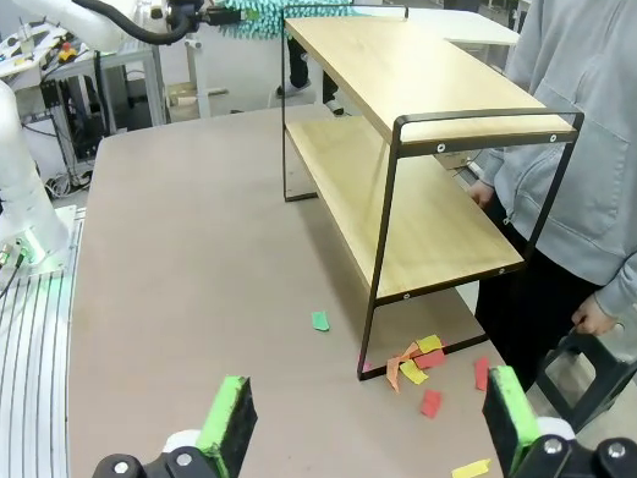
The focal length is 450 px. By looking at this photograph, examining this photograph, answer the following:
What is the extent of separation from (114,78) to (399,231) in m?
2.33

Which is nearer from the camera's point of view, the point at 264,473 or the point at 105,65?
the point at 264,473

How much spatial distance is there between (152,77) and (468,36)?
153.7cm

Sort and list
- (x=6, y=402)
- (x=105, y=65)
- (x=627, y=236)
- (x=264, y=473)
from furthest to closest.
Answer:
(x=105, y=65) > (x=6, y=402) > (x=627, y=236) > (x=264, y=473)

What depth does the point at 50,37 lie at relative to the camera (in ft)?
6.87

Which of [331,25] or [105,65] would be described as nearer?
[331,25]

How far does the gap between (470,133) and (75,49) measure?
2243mm

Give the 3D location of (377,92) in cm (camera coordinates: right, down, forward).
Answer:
(5.2, -13.3, 38.6)

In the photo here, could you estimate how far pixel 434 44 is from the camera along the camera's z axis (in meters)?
0.49

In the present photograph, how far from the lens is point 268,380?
548mm

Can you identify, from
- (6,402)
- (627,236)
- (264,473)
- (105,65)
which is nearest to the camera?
(264,473)

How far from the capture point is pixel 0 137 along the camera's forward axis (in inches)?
25.61

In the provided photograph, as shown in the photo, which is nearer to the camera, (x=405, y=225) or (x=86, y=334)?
(x=405, y=225)

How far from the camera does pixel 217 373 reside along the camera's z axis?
1.831 ft

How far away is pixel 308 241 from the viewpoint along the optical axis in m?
0.73

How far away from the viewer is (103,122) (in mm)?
2259

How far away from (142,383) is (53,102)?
199.8 centimetres

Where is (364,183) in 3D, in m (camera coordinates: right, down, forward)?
(0.060, -0.071, 0.571)

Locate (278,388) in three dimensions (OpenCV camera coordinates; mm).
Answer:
(-52, 187, 539)

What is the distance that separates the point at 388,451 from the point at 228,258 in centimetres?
39.8

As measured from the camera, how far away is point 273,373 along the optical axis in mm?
555

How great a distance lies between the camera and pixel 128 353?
58.7cm

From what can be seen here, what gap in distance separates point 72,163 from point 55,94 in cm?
45.0
